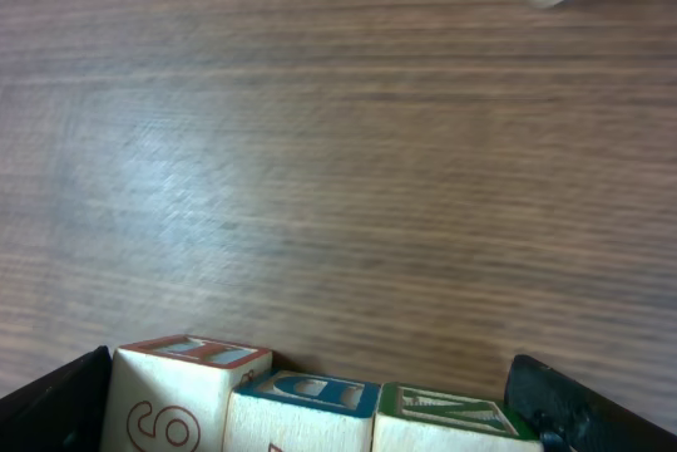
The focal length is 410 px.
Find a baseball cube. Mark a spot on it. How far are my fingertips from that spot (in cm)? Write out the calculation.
Where the fingertips would meet: pixel (308, 374), depth ≈ 9.5 cm
Baseball cube: pixel (297, 412), depth ≈ 7.7 cm
Forward = object depth - fingertip depth = 7.7 - 9.5 = -1.8 cm
Right of the fingertips ≈ -0.2 cm
Down from the fingertips ≈ 0.1 cm
Distance = sqrt(forward^2 + right^2 + down^2) = sqrt((-1.8)^2 + (-0.2)^2 + 0.1^2) = 1.8 cm
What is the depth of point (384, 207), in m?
0.113
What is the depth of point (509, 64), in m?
0.112
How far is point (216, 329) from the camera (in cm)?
11.9
